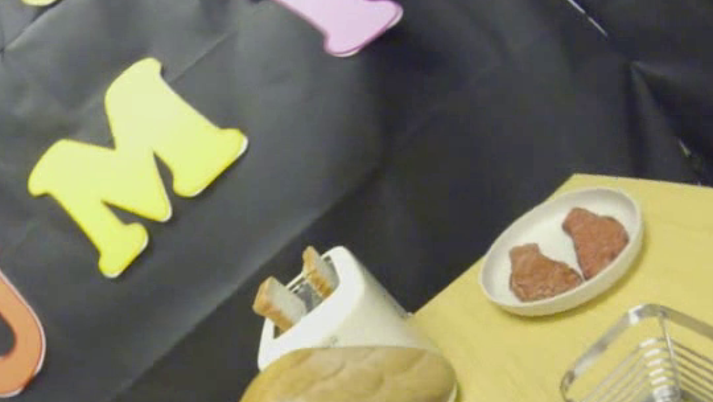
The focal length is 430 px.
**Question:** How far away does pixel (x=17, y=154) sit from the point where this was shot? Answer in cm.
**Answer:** 62.3 cm

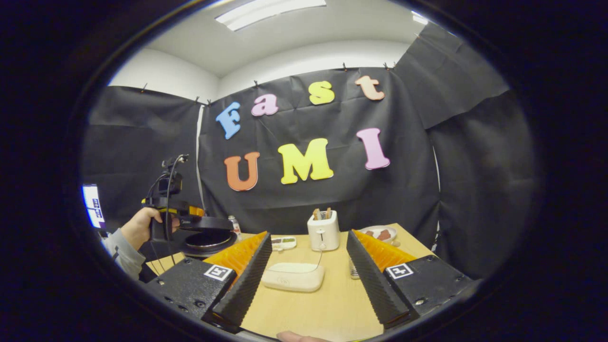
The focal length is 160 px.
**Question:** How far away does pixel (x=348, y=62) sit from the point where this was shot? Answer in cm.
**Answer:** 105.5 cm

